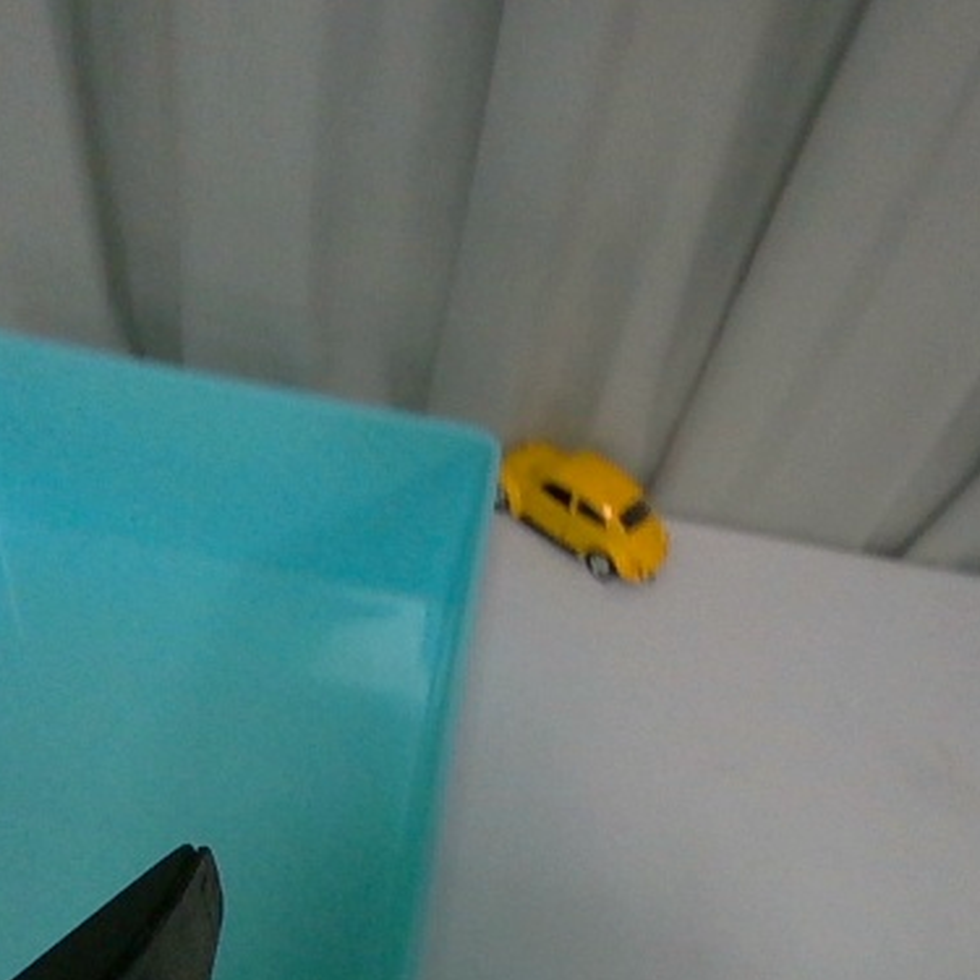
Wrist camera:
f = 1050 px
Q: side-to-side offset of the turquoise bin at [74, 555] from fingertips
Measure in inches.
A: Left 8.6 inches
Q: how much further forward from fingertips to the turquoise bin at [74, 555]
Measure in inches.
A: 14.0 inches
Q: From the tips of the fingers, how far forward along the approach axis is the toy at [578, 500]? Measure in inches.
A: 16.0 inches
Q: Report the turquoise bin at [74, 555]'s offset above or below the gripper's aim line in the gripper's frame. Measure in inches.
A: Down 5.4 inches
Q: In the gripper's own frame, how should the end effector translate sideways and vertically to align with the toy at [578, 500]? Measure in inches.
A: Right 0.6 inches, then down 5.3 inches
